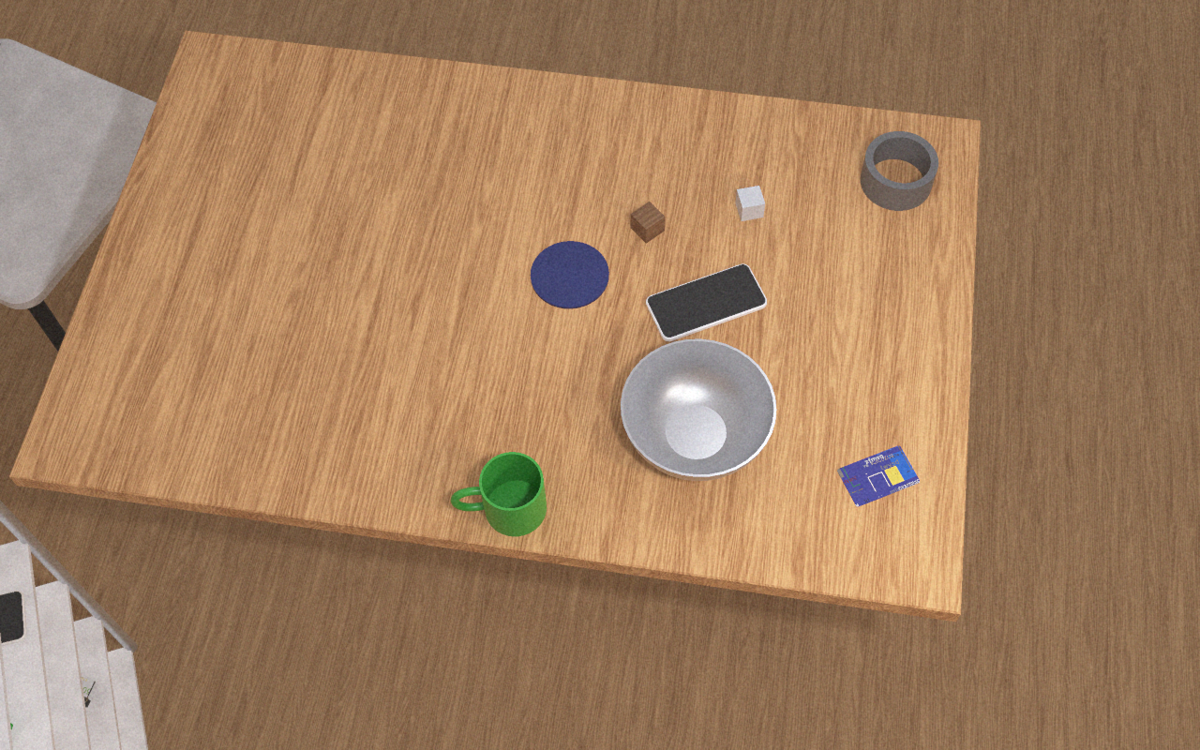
Q1. What's the camera depth reading for the coaster at (569, 275)?
A1. 1.86 m

Q2. Hey, which is nearer the camera, the mug at (508, 494) or the surface at (447, 87)?
A2. The mug at (508, 494)

Q3. Between the surface at (1174, 709) and the coaster at (569, 275), what's the distance?
A3. 1.32 m

Q4. How much distance separates the camera from the card at (877, 475)?
A4. 1.72 m

Q5. How far away from the viewer does the block at (750, 203) sit?
A5. 1.88 m

Q6. Camera distance of the surface at (682, 430)?
A6. 1.75 m

